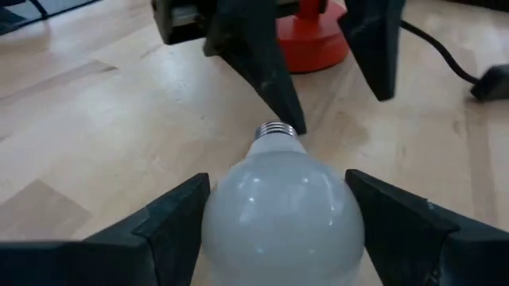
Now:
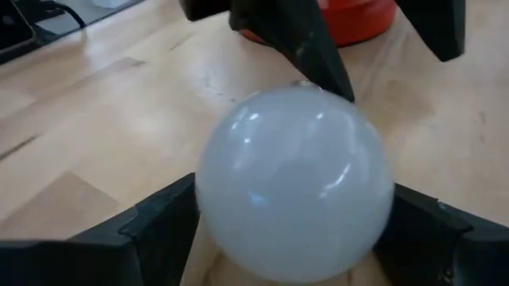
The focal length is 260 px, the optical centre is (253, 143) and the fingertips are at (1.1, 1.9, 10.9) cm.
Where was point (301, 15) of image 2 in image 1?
[267, 59]
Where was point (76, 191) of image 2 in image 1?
[46, 201]
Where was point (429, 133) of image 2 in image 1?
[363, 160]
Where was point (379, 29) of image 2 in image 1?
[335, 60]
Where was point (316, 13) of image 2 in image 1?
[279, 58]
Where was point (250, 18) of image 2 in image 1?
[223, 49]
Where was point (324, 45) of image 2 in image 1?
[283, 86]
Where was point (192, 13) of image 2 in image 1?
[169, 39]
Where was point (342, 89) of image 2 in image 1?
[297, 124]
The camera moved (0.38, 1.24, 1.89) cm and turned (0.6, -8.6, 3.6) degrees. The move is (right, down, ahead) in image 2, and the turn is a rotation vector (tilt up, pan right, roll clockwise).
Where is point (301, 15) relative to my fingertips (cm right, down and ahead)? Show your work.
Same point in image 1: (267, 59)
Lens distortion: small
Without the rotation = (267, 59) rotated by (-0.6, 8.6, -3.6) degrees = (301, 59)
Disparity in y = 59 - 15 = 44 px
Pixels from centre = 59 - 143 = -84 px
Depth = (focal length * move down - pixels from centre * move ahead) / disparity = (260 * 1.24 - (-84) * 1.89) / 44 = (322.4 - (-158.76)) / 44 = 481.16 / 44 = 10.9 cm
Right of the camera = (x - centre x) * depth / focal length = (301 - 253) * 10.9 / 260 = 2.0 cm
Down from the camera = (y - centre y) * depth / focal length = (15 - 143) * 10.9 / 260 = -5.4 cm
From the fingertips = (right, down, depth) - fingertips = (2.0, -5.4, 10.9) - (1.1, 1.9, 10.9) = (0.9, -7.3, 0.0) cm
Between the fingers? no
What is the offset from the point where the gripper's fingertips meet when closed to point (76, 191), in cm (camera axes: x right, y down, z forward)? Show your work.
Same point in image 1: (46, 201)
Lens distortion: small
Without the rotation = (46, 201) rotated by (-0.6, 8.6, -3.6) degrees = (106, 209)
Disparity in x = 106 - 76 = 30 px
Pixels from centre = 106 - 253 = -147 px
Depth = (focal length * move right - pixels from centre * move ahead) / disparity = (260 * 0.38 - (-147) * 1.89) / 30 = (98.8 - (-277.83)) / 30 = 376.63 / 30 = 12.6 cm
Right of the camera = (x - centre x) * depth / focal length = (76 - 253) * 12.6 / 260 = -8.6 cm
Down from the camera = (y - centre y) * depth / focal length = (191 - 143) * 12.6 / 260 = 2.3 cm
From the fingertips = (right, down, depth) - fingertips = (-8.6, 2.3, 12.6) - (1.1, 1.9, 10.9) = (-9.7, 0.4, 1.7) cm
Between the fingers? no
